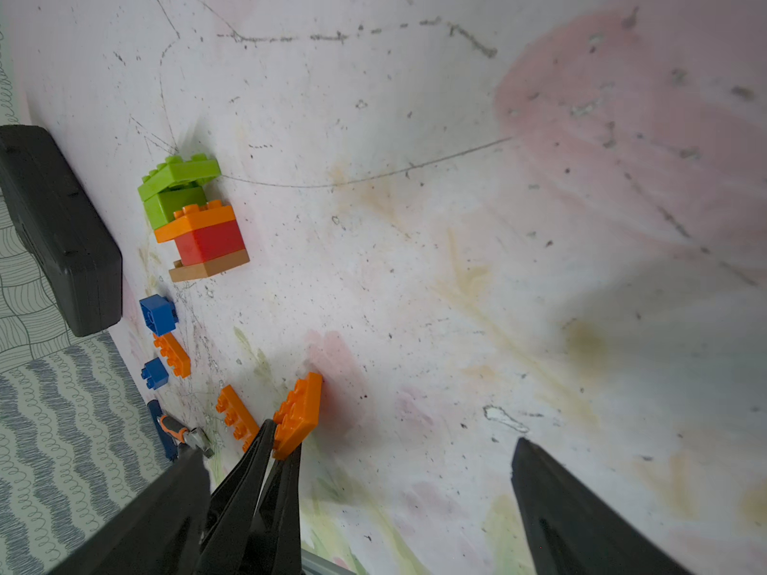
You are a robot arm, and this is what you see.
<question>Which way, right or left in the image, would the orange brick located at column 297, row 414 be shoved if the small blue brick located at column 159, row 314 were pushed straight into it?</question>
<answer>Right</answer>
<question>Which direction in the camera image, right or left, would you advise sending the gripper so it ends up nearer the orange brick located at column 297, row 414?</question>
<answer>Left</answer>
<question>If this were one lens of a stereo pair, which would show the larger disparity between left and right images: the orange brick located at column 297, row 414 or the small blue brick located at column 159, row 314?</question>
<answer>The orange brick</answer>
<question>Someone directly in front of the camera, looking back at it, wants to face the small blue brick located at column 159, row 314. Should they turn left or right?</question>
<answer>Right</answer>
